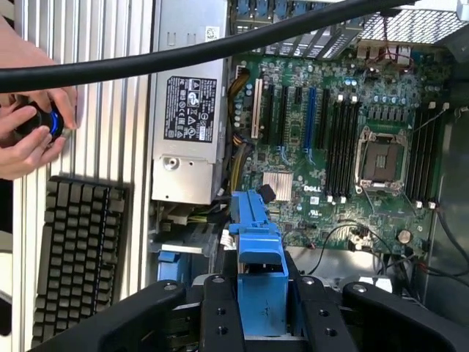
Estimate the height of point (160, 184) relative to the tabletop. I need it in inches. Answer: It's 6.5 inches up.
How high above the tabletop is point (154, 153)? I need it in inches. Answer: It's 6.6 inches up.
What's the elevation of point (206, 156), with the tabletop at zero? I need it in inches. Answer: Its height is 6.5 inches.
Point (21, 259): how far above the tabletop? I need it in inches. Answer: It's 0.0 inches up.
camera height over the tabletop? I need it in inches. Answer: The camera is at 18.3 inches.
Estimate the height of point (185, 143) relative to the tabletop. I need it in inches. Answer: Its height is 6.5 inches.
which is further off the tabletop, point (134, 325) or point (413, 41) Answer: It's point (134, 325).
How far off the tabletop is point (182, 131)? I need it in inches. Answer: It's 6.5 inches up.
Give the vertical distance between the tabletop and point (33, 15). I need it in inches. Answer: It's 0.0 inches up.
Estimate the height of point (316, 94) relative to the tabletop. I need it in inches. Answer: Its height is 0.8 inches.
